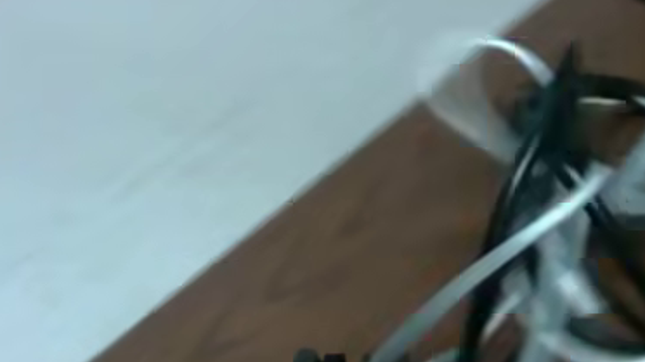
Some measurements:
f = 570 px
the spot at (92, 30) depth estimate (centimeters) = 51
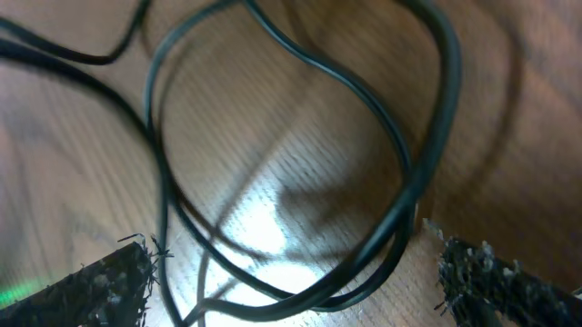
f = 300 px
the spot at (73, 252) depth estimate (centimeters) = 20
